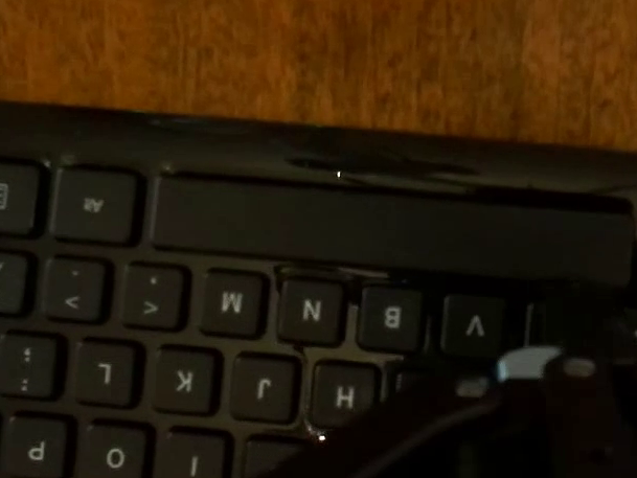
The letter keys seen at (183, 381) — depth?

7.3 inches.

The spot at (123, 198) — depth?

7.5 inches.

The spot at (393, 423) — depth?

4.3 inches.

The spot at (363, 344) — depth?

6.9 inches.

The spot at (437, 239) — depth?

6.9 inches.

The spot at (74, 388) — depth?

7.5 inches.

